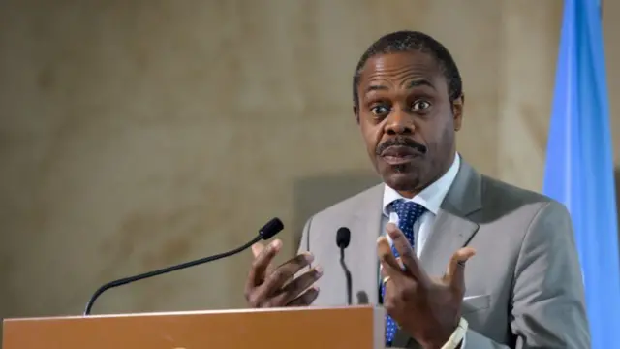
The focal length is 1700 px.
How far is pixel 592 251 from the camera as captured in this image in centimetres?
535

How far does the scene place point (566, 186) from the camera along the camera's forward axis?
548 centimetres

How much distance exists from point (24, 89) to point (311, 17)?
132 cm

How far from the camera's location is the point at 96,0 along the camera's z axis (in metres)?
7.27

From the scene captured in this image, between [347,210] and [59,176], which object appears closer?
[347,210]

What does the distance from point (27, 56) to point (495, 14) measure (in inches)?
82.5

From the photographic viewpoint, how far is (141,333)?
10.0ft

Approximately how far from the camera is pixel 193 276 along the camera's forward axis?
6797 millimetres

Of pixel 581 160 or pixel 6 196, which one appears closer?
pixel 581 160

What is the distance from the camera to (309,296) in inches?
165

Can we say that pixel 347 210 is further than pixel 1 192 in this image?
No

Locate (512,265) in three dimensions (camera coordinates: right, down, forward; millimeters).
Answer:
(520, 232, 4352)

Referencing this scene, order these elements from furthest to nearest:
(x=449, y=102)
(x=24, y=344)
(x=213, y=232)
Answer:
(x=213, y=232) → (x=449, y=102) → (x=24, y=344)

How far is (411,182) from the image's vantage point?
4.72 m

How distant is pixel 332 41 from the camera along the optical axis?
6812 mm

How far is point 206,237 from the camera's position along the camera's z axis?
679 centimetres

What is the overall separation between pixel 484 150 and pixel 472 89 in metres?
0.24

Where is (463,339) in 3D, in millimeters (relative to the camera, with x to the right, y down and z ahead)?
(331, 356, 3666)

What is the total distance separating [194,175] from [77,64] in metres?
0.78

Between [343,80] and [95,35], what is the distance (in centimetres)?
117

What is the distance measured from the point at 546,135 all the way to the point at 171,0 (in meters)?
1.81

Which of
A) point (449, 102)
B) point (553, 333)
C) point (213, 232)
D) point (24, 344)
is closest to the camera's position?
point (24, 344)

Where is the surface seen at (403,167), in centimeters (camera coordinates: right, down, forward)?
(26, -2, 467)
